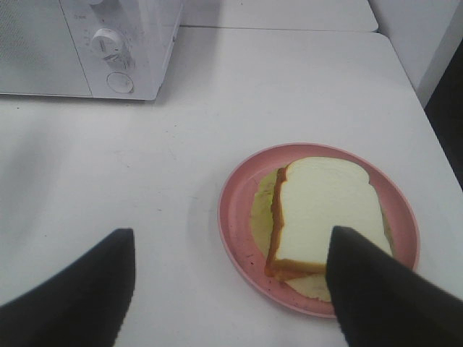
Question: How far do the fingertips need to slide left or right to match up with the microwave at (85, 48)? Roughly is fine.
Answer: 18 centimetres left to line up with the microwave at (85, 48).

